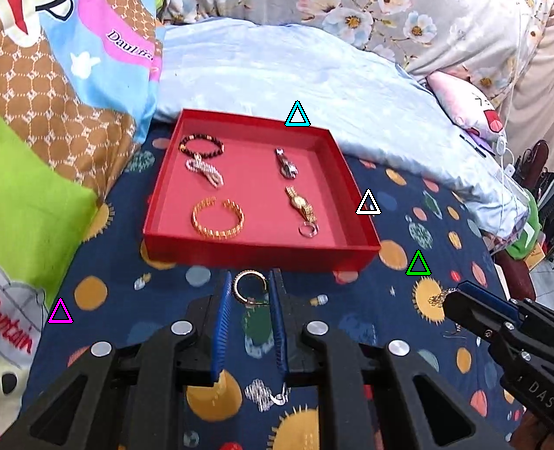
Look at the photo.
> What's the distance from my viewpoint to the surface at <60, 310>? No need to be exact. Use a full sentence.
The surface at <60, 310> has a depth from the camera of 185 millimetres.
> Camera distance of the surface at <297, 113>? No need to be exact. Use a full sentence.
From the viewpoint of this photo, the surface at <297, 113> is 460 millimetres away.
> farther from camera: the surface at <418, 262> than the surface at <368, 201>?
No
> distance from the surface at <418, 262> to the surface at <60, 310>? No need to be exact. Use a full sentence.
The direct distance between the surface at <418, 262> and the surface at <60, 310> works out to 444 millimetres.
